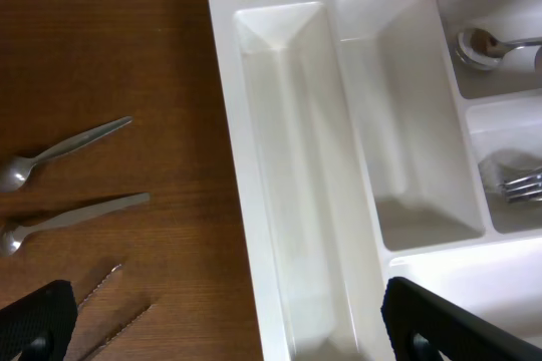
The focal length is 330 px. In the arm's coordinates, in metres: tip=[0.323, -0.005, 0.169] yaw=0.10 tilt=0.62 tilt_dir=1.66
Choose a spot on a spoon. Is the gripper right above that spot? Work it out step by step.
Spoon: at (11, 174)
Spot straight below the gripper: (228, 256)
Offset right in the image ≈ -0.181 m
Offset up in the image ≈ 0.064 m
Image right, in the arm's axes = (cos(yaw), sin(yaw)) = (cos(0.10), sin(0.10)) = (0.995, 0.100)
Image up, in the arm's axes = (-sin(yaw), cos(yaw)) = (-0.100, 0.995)
Move = offset right * image right + offset up * image up = -0.181 * (0.995, 0.100) + 0.064 * (-0.100, 0.995) = (-0.186, 0.046) m
Goal = tip + move = (0.323, -0.005) + (-0.186, 0.046) = (0.137, 0.041) m
Distance to move = sqrt((-0.186)^2 + 0.046^2) = 0.192 m
Lined up (within 0.02 m)? 0.192 >= 0.02, so no
